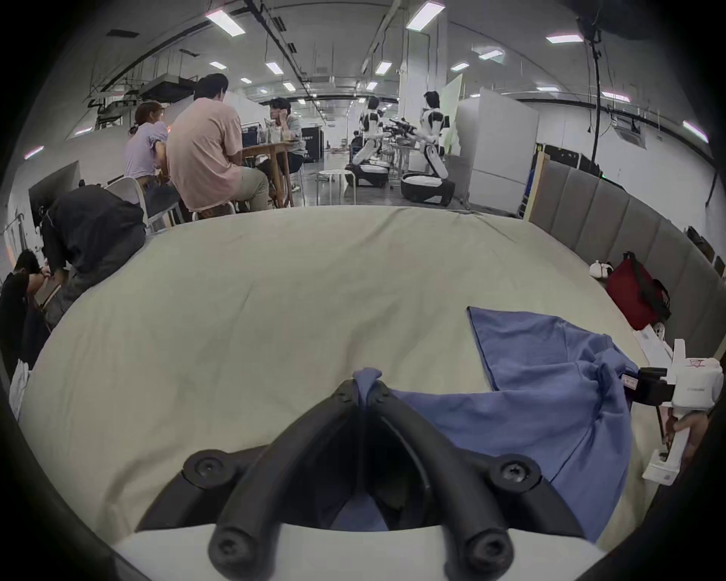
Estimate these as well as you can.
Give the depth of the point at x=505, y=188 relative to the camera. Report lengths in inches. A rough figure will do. 96
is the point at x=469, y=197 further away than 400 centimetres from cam No.
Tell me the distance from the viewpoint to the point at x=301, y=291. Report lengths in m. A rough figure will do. 0.35
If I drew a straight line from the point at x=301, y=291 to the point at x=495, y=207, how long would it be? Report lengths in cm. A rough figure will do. 333
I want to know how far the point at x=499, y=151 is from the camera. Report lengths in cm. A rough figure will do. 214
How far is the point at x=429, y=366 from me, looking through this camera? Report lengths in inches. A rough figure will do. 10
